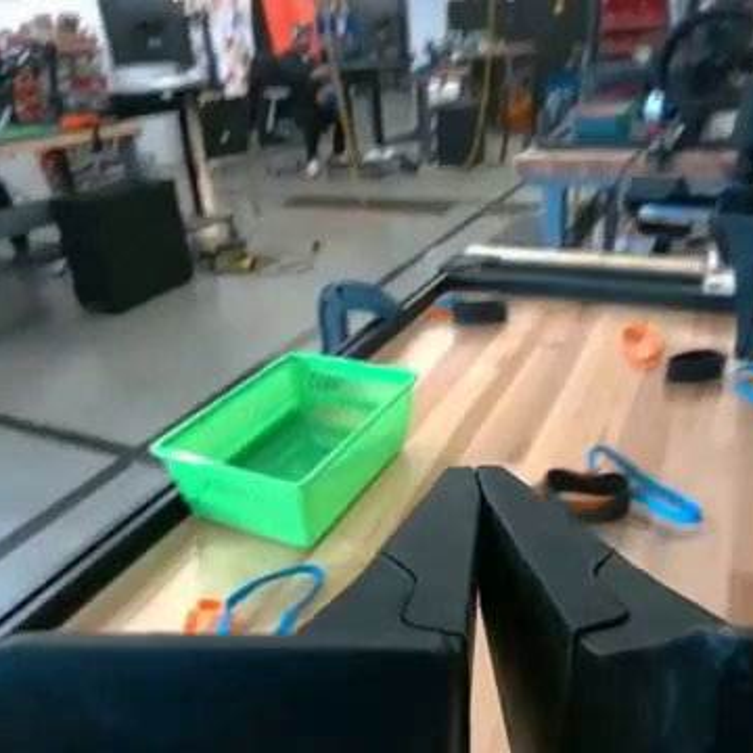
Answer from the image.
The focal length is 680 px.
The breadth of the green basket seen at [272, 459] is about 16.9 cm.
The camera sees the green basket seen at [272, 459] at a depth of 48.2 cm.
